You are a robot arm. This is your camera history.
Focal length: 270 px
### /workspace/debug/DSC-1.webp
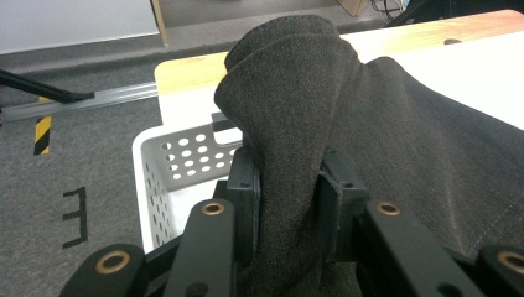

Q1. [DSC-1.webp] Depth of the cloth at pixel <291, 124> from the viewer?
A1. 3.4 in

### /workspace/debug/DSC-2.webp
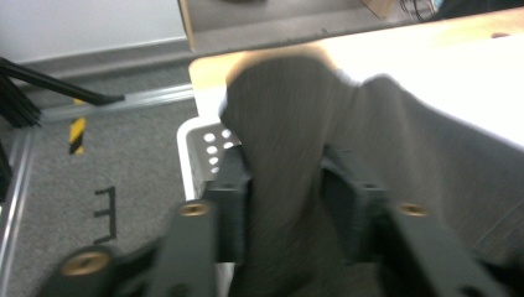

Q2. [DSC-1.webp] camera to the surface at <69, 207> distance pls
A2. 36.4 in

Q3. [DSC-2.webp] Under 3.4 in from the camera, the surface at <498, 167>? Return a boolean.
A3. false

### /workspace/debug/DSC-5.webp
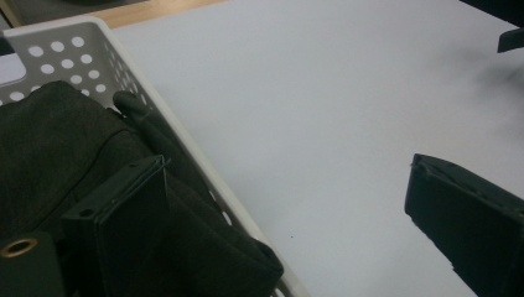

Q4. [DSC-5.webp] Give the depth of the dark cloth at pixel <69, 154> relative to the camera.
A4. 6.4 in

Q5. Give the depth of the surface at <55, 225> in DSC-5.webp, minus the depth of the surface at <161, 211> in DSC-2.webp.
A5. -31.9 in

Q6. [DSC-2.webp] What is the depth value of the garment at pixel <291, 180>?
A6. 4.0 in

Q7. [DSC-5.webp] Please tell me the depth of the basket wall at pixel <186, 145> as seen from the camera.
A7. 5.9 in

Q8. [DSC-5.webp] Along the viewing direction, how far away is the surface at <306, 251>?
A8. 8.0 in

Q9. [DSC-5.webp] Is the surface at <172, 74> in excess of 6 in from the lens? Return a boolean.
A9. true

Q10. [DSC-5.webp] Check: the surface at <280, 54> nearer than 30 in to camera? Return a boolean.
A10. true

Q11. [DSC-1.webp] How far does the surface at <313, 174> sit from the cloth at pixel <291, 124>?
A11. 0.7 in

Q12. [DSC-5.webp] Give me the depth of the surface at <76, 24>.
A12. 8.4 in

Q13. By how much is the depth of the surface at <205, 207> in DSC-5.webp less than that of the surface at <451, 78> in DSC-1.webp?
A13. 12.1 in

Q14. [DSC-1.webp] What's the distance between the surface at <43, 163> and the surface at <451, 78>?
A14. 50.4 in

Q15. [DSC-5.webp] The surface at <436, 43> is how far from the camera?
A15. 16.1 in

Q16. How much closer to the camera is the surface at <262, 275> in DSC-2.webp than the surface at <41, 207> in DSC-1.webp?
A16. 32.5 in

